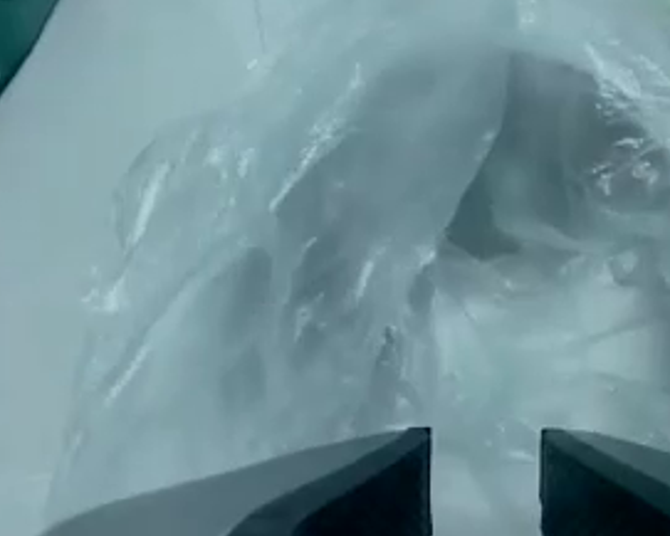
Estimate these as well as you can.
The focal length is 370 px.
In this image, the depth of the surface at (166, 109) is roughly 74.7 cm.
In the real scene, the surface at (189, 13) and the surface at (166, 87) are separated by 28.1 cm, point to point.
The image puts the surface at (166, 87) at a depth of 78.0 cm.
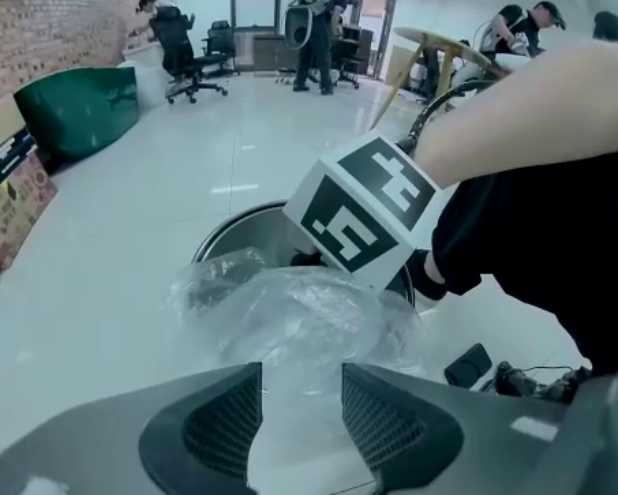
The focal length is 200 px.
In this image, the depth of the surface at (362, 445) is roughly 6.6 cm.
In the real scene, the surface at (371, 378) and the surface at (156, 262) are separated by 67.5 cm, point to point.
The image puts the surface at (250, 134) at a depth of 118.5 cm.
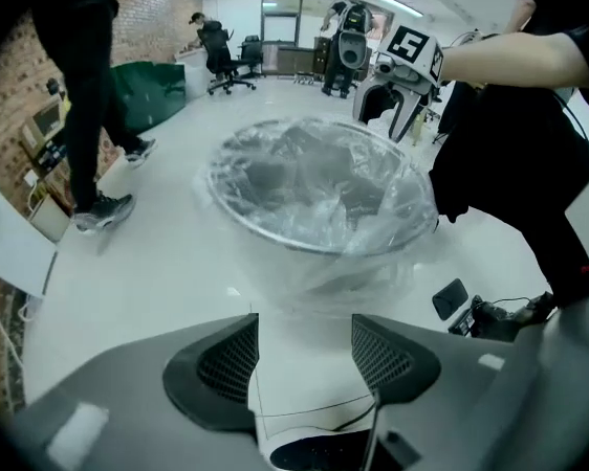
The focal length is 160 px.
In this image, the depth of the surface at (317, 99) is roughly 147.1 cm.
In the real scene, the surface at (235, 336) and the surface at (222, 307) are separated by 34.2 cm, point to point.
The image puts the surface at (173, 321) at a depth of 31.1 cm.
